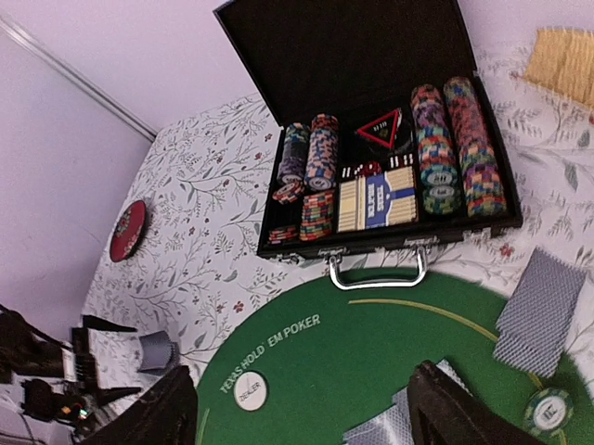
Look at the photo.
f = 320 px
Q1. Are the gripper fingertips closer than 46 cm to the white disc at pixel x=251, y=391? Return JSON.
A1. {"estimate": true}

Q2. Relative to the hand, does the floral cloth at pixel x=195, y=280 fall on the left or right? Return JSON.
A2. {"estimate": "left"}

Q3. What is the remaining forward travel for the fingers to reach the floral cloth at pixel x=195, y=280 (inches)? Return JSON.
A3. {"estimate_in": 12.9}

